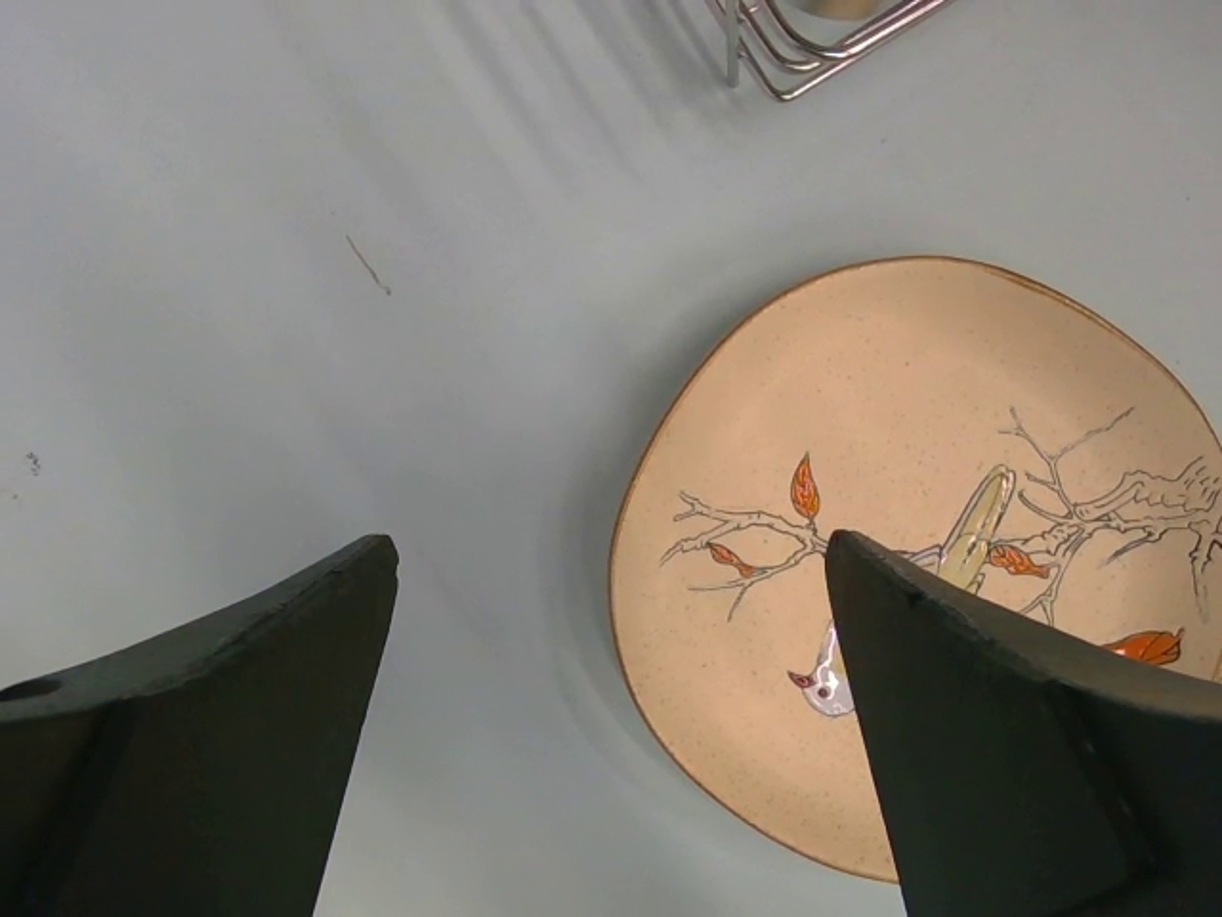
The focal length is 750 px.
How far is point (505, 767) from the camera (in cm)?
26.6
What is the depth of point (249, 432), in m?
0.261
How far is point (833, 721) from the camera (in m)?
0.257
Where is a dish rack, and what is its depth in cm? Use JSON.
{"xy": [766, 39], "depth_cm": 25.4}
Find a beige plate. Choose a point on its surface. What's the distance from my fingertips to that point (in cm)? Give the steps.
Where the fingertips would meet: pixel (608, 553), depth ≈ 14.9 cm
Beige plate: pixel (936, 405), depth ≈ 25.3 cm
Forward = object depth − fingertip depth = 25.3 − 14.9 = 10.4 cm
Right of the fingertips ≈ 11.1 cm
Down from the fingertips ≈ -3.8 cm
Distance = √(forward² + right² + down²) = √(10.4² + 11.1² + (-3.8)²) = 15.7 cm
